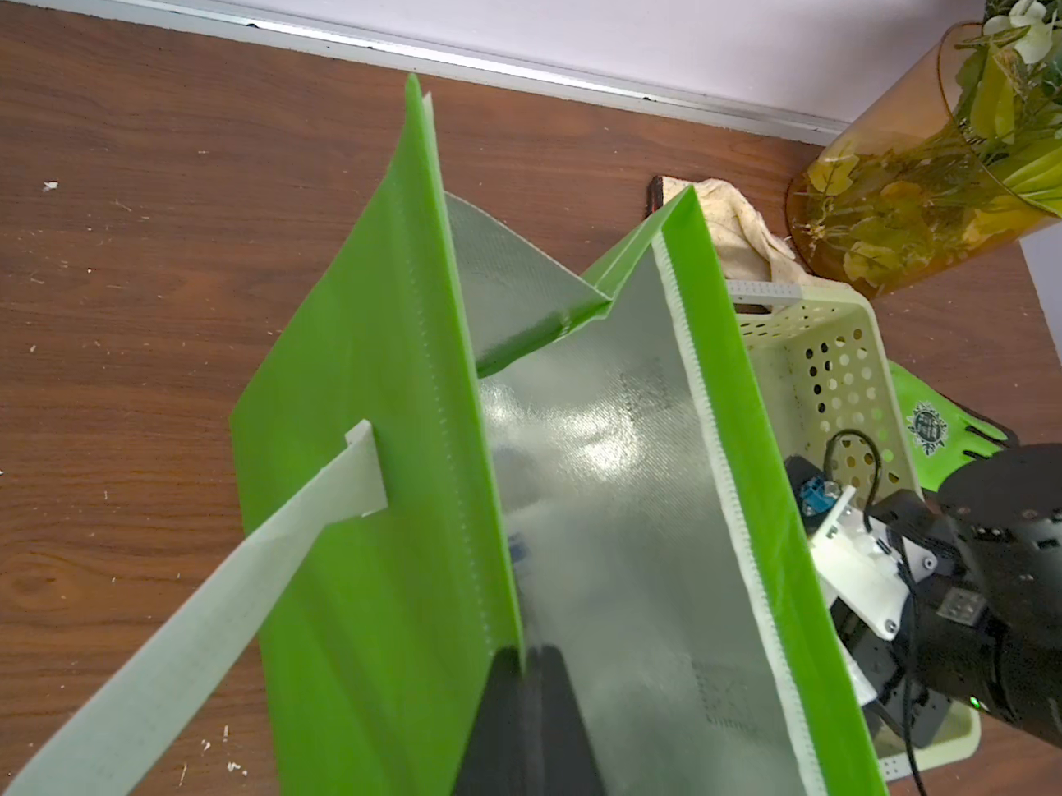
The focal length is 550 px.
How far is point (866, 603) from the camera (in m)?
0.290
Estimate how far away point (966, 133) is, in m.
0.409
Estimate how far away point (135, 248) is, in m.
0.373
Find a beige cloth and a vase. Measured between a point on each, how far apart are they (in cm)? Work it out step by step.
Beige cloth: pixel (754, 256), depth ≈ 50.2 cm
Vase: pixel (897, 205), depth ≈ 46.8 cm
Gap across the image ≈ 11.2 cm
Depth gap = 50.2 - 46.8 = 3.4 cm
Total distance = √(gap across the image² + depth gap²) = √(11.2² + 3.4²) = 11.7 cm
